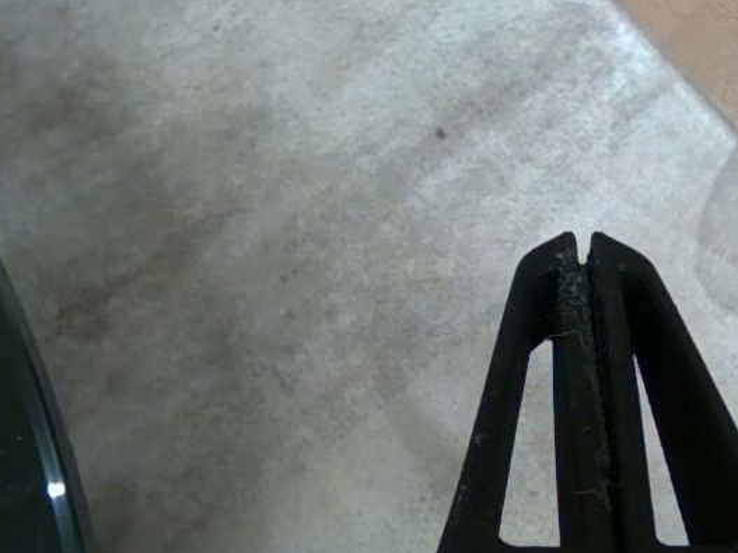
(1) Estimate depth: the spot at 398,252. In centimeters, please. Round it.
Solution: 76cm
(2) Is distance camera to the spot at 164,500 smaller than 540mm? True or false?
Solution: false
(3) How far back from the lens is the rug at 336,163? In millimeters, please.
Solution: 793mm
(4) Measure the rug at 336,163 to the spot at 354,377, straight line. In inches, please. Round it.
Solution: 7in
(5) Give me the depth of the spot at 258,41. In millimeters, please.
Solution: 838mm
